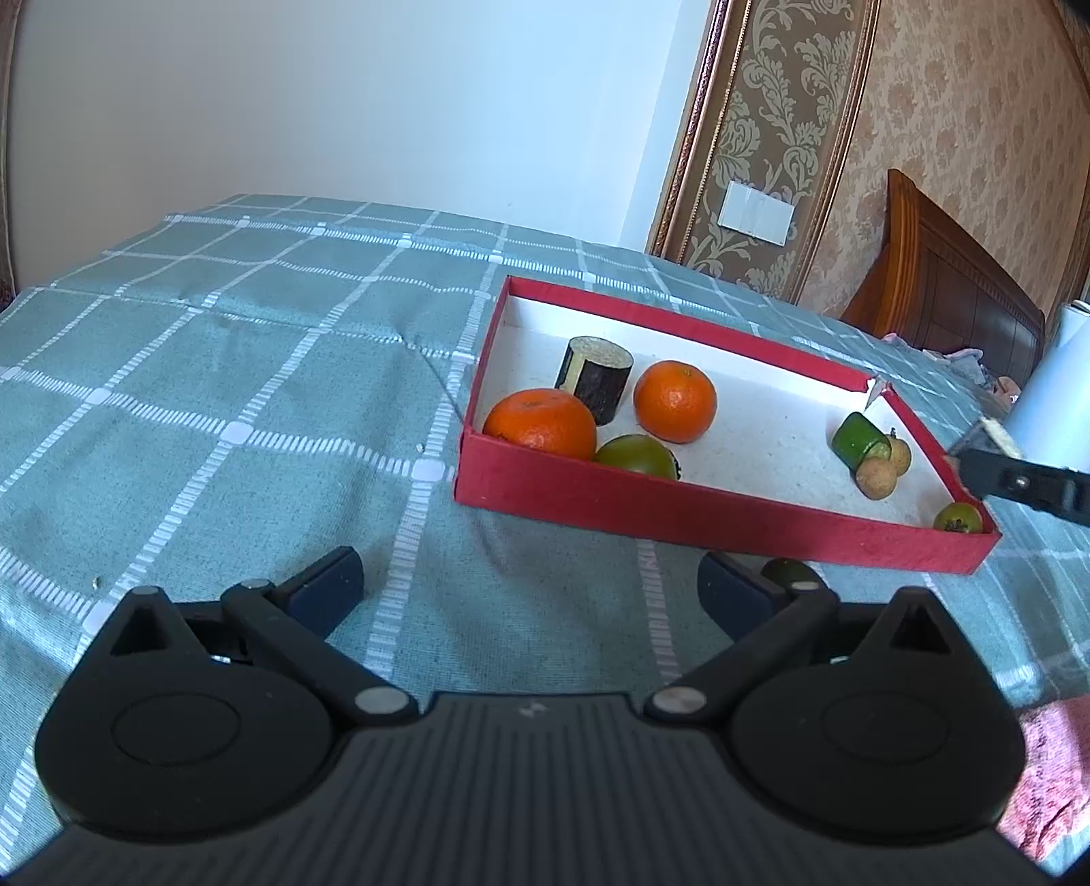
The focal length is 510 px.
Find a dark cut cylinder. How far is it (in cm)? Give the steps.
Position in the image: (596, 367)
Edge pixels: (560, 368), (623, 390)
Span in the image = sqrt((623 - 560)^2 + (390 - 368)^2) = 67 px
Actual span ≈ 3.2 cm
Distance from the camera = focal length * actual span / span in the image = 510 * 3.2 / 67 = 24.4 cm
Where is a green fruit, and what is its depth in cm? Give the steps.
Position in the image: (641, 453)
Edge pixels: (603, 444), (676, 461)
Span in the image = sqrt((676 - 603)^2 + (461 - 444)^2) = 75 px
Actual span ≈ 3.0 cm
Distance from the camera = focal length * actual span / span in the image = 510 * 3.0 / 75 = 20.4 cm
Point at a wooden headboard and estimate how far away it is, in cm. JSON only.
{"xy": [932, 287], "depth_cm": 98.4}
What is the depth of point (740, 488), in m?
0.24
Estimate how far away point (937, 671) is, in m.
0.05
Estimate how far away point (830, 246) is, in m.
0.97
